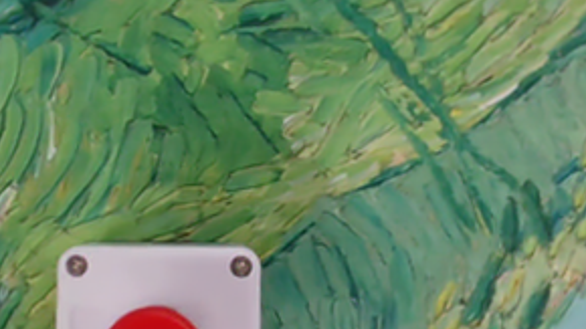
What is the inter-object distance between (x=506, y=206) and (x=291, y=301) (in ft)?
0.33

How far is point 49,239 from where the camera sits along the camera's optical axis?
0.38 metres

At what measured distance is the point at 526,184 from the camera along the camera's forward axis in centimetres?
39.9

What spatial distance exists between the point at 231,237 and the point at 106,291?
84 mm

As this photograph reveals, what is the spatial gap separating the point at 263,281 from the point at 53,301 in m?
0.09

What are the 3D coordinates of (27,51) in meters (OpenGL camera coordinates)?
(-0.114, 0.049, -0.386)

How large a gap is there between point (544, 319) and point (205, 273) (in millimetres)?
159

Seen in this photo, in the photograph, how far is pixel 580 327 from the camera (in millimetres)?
397

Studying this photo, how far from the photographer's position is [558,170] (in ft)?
1.31

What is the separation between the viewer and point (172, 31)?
39.2 cm

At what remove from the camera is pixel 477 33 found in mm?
401

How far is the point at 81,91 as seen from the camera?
387 mm

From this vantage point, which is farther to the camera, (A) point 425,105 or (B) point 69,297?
(A) point 425,105

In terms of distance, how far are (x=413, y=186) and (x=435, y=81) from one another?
4.6 centimetres

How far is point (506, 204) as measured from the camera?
1.304 feet

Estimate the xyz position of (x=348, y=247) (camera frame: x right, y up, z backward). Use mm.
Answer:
(24, -35, -392)

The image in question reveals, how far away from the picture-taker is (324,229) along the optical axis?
0.39 m

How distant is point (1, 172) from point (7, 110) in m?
0.03

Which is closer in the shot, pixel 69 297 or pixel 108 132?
pixel 69 297

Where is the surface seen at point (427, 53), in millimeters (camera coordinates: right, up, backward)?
(57, 48, -399)
